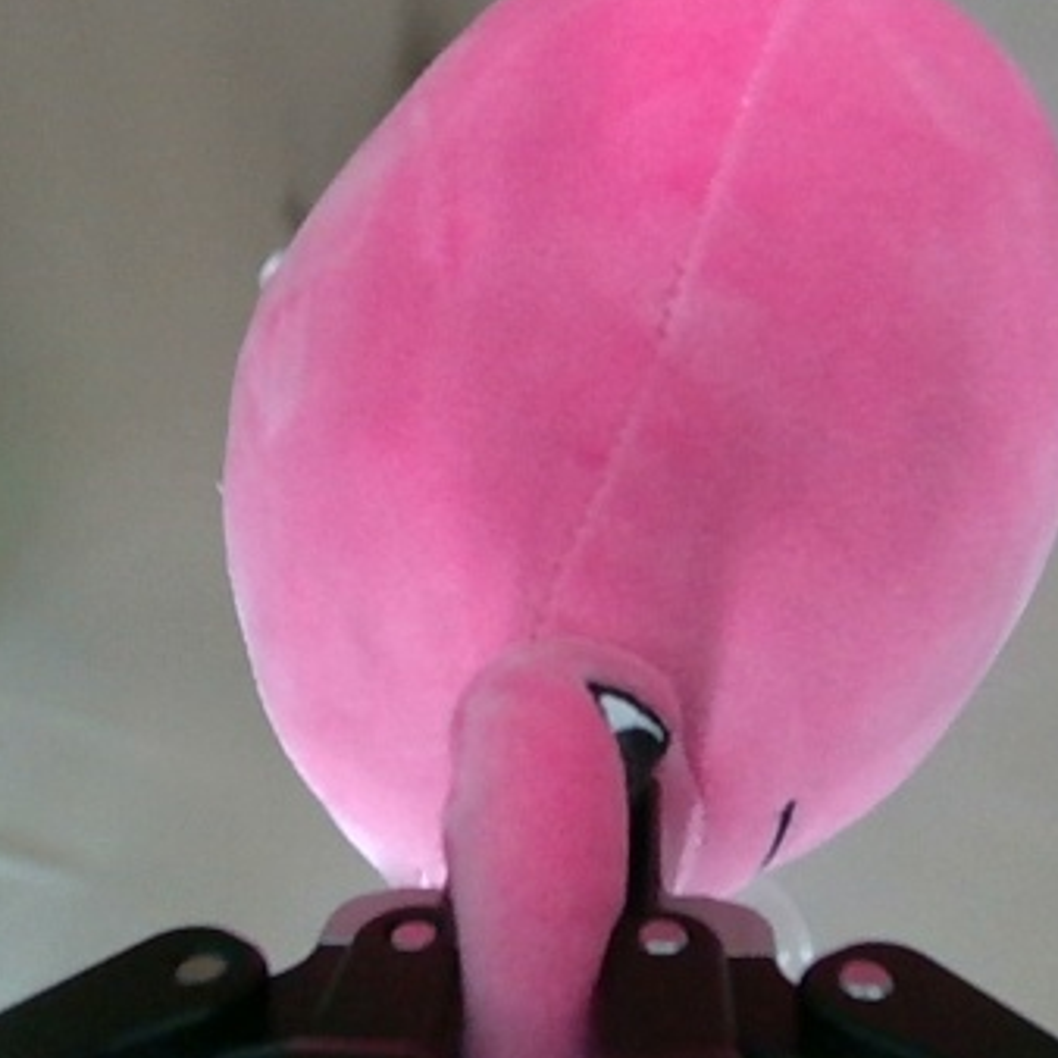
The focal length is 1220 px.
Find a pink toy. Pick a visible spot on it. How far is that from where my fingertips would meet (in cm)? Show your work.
Where the fingertips would meet: at (568, 900), depth ≈ 16.4 cm
Pink toy: at (658, 389), depth ≈ 16.6 cm
Forward = object depth − fingertip depth = 16.6 − 16.4 = 0.2 cm
Right of the fingertips ≈ 1.2 cm
Down from the fingertips ≈ -6.9 cm
Total distance = √(forward² + right² + down²) = √(0.2² + 1.2² + (-6.9)²) = 7.0 cm
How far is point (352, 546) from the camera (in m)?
0.17
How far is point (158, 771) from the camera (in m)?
0.84
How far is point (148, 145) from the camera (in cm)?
51.6
